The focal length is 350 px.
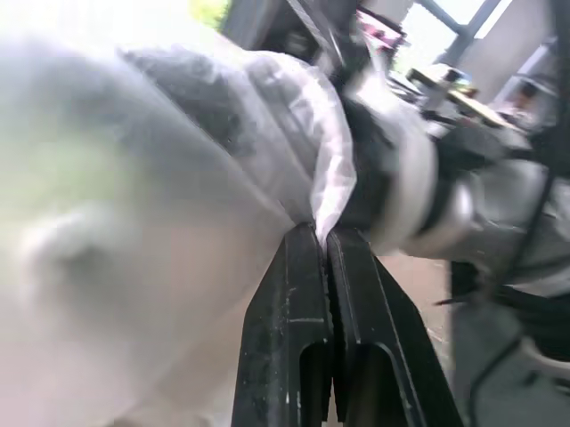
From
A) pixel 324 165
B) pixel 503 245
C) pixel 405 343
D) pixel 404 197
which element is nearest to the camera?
pixel 405 343

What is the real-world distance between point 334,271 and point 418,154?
6.4 cm

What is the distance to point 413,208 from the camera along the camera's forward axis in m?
0.12

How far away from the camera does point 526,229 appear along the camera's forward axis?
0.17m

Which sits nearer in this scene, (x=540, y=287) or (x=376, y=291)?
(x=376, y=291)

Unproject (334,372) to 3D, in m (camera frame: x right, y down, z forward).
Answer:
(0.009, 0.029, 0.063)

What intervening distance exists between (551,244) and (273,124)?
0.17 m

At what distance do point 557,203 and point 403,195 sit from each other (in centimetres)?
10.7

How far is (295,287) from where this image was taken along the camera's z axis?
0.215 feet

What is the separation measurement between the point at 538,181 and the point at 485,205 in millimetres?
34

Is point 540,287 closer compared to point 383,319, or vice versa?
point 383,319

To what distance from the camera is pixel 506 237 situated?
0.17 metres

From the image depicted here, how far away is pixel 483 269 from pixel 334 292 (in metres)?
0.16

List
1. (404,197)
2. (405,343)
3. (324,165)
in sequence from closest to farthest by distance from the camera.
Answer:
1. (405,343)
2. (324,165)
3. (404,197)

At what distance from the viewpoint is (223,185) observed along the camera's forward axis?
8.9cm

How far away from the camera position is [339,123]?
0.09 meters

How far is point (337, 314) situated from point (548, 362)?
0.26 m

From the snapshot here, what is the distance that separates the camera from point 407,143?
11.1cm

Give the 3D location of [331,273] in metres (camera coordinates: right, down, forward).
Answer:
(0.009, 0.012, 0.071)

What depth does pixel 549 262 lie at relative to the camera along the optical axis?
0.588 ft

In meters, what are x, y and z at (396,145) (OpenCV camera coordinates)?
(0.035, -0.022, 0.109)

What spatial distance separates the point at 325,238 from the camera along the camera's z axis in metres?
0.08

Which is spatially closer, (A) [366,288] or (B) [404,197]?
(A) [366,288]
